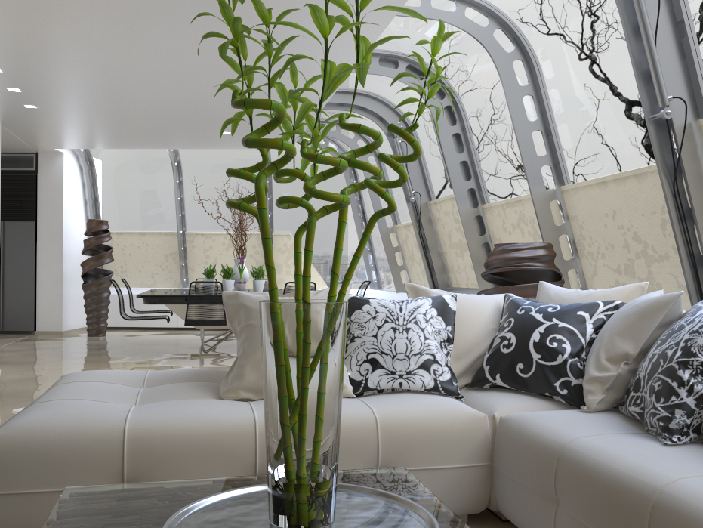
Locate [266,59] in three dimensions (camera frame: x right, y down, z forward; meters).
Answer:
(-0.75, -1.81, 5.96)

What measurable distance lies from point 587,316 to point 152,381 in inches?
81.3

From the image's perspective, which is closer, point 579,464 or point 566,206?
point 579,464

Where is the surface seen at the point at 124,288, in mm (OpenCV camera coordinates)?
(-4040, 430, 11854)

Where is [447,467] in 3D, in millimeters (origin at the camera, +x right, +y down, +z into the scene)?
(368, 780, 2564)

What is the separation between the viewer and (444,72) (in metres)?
6.83

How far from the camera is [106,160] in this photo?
11471 mm

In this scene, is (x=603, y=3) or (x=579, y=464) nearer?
(x=579, y=464)

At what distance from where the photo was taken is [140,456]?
91.2 inches

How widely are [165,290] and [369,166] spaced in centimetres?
802

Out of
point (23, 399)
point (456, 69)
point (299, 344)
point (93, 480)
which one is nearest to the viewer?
point (299, 344)

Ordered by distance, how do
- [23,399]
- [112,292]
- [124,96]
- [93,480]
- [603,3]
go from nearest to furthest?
[93,480] < [603,3] < [23,399] < [124,96] < [112,292]

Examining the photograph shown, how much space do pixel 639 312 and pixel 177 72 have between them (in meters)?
5.11

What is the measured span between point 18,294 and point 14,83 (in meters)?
4.89

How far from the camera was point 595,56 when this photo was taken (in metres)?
4.78

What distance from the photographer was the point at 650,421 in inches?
86.2

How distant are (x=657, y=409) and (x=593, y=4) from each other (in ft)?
11.1

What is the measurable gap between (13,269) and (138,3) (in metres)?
7.31

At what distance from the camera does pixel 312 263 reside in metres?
12.0

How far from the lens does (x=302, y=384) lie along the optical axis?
4.67 feet

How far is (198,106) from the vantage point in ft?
25.0

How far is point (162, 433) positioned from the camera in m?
2.35

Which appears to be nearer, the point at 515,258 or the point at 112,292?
the point at 515,258
